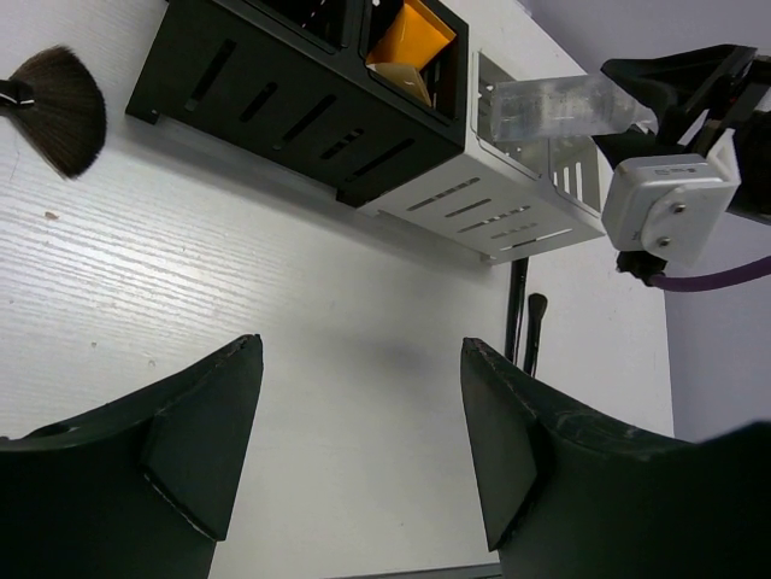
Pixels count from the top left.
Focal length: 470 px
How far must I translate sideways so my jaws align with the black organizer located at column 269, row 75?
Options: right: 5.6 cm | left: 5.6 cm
left: 5.6 cm
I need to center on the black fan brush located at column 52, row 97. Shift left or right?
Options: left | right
left
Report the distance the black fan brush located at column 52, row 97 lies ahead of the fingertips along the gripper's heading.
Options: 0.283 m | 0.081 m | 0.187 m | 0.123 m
0.187 m
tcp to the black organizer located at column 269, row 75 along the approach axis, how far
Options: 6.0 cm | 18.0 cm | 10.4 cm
18.0 cm
